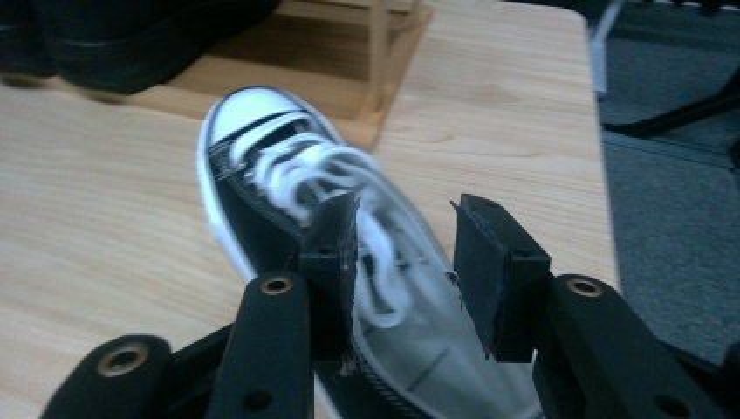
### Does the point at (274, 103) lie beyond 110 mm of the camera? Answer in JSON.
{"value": true}

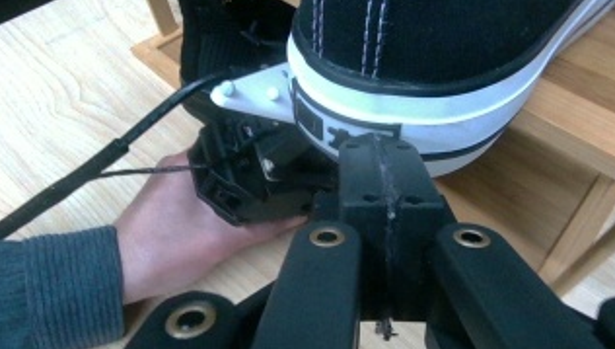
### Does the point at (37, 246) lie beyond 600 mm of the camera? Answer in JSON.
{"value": false}

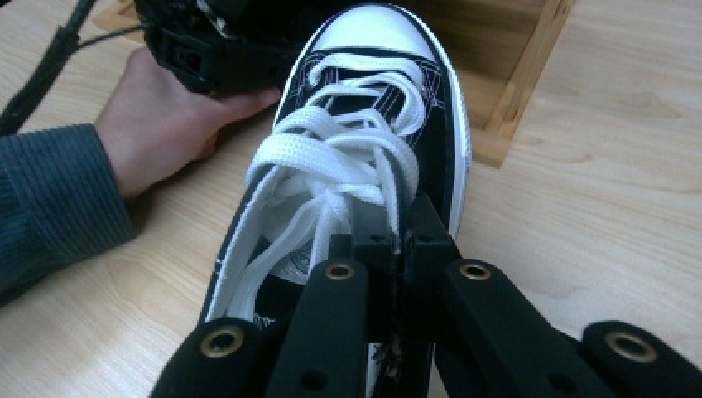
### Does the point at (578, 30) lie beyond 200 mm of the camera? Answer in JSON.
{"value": true}

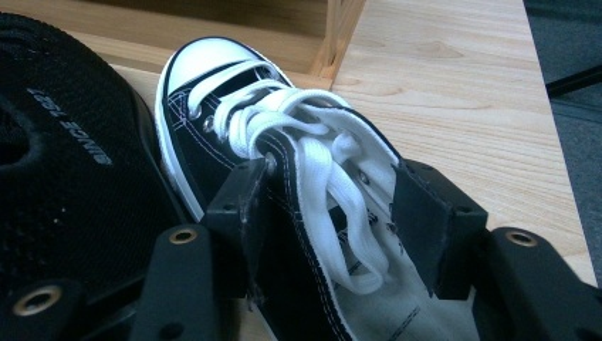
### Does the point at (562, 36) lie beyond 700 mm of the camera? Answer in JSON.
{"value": true}

